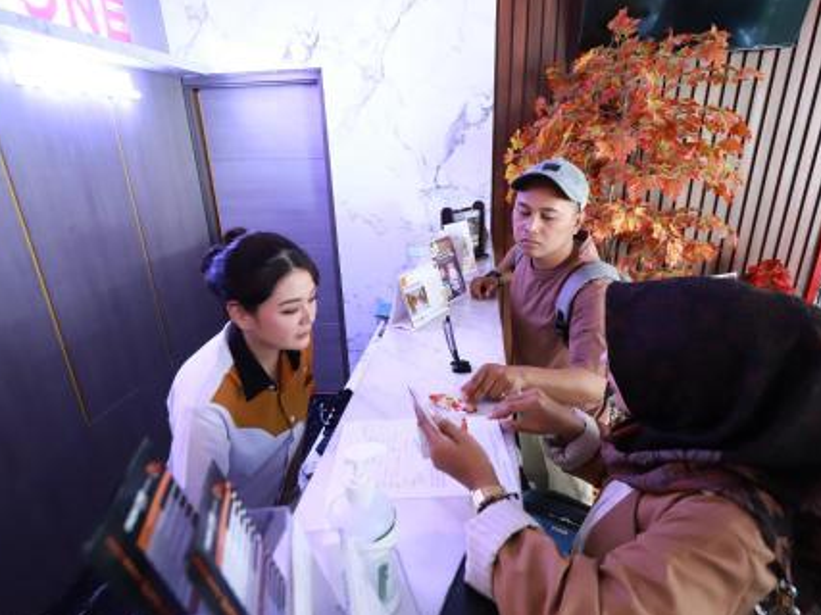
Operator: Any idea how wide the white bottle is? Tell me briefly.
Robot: About 69 mm.
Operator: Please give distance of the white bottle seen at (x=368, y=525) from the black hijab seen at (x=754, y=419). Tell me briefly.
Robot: roughly 469 mm
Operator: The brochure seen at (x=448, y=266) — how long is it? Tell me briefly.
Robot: 200 mm or so.
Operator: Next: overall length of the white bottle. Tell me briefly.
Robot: Looks like 206 mm.
